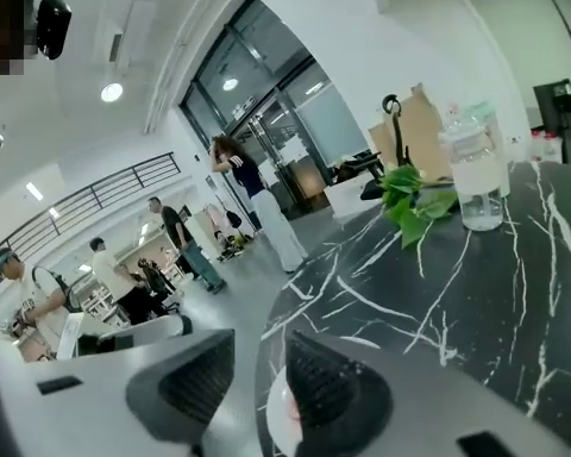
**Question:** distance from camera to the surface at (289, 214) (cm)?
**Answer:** Estimated at 436.0 centimeters.

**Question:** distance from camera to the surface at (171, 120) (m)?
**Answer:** Estimated at 4.077 meters.

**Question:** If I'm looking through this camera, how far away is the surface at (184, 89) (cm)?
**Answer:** 364.8 centimeters or so.

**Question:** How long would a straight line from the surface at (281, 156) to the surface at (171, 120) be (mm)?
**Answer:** 3405 millimeters or so.

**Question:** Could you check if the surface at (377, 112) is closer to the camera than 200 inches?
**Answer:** Yes

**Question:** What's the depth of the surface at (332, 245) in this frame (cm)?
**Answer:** Close to 50.4 centimeters.

